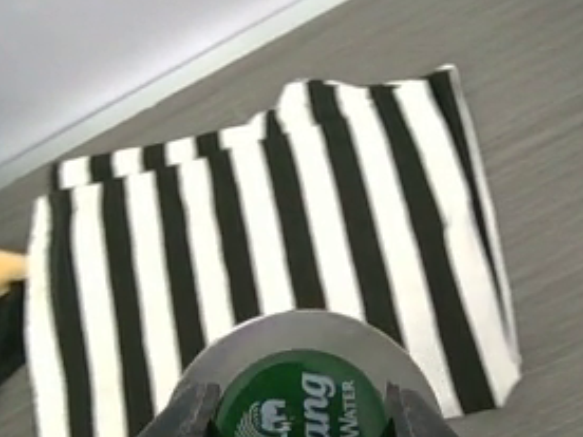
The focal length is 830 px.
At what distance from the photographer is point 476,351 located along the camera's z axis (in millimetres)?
426

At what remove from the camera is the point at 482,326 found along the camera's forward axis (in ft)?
1.411

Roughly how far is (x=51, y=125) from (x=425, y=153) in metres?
0.264

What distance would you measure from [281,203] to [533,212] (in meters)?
0.145

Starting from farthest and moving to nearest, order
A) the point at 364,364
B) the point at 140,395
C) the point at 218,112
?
the point at 218,112 > the point at 140,395 > the point at 364,364

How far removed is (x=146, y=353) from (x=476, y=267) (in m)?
0.199

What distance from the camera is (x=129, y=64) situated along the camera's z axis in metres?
0.562

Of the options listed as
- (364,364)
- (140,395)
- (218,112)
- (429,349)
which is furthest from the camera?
(218,112)

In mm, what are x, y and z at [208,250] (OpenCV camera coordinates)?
(-50, 20, 504)

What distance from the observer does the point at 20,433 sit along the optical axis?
506 millimetres

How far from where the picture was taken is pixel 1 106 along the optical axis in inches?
21.93

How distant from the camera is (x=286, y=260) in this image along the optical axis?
19.06 inches

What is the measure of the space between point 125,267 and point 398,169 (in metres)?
0.177

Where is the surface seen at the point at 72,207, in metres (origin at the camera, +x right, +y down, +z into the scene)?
(-0.141, -0.006, 0.544)

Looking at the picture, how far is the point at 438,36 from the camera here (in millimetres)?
513

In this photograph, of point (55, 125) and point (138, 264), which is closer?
point (138, 264)

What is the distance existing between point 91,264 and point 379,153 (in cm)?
19.1

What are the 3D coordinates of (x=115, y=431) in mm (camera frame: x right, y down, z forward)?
(-103, 125, 479)

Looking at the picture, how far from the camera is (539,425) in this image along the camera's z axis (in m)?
0.413

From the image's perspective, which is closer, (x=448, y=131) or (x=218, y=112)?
(x=448, y=131)

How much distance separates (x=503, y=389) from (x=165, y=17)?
1.018 feet

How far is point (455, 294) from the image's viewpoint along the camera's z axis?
1.450ft

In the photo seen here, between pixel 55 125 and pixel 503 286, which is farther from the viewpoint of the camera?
pixel 55 125
